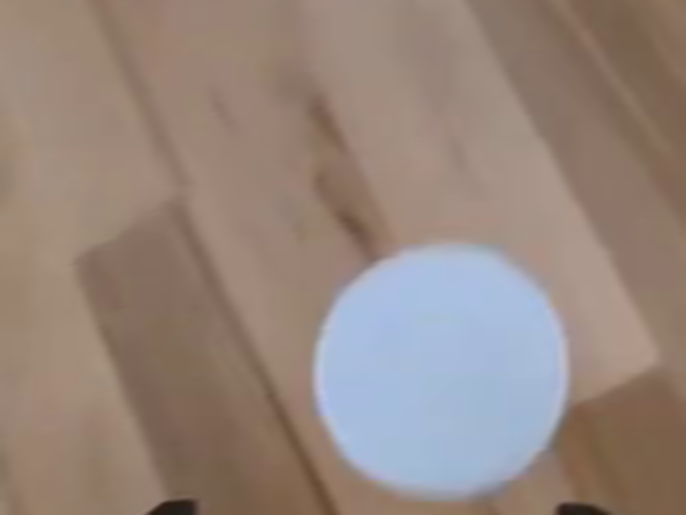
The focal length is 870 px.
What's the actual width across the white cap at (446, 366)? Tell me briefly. It's about 44 mm across.
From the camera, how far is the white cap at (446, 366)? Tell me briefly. Depth: 152 mm.
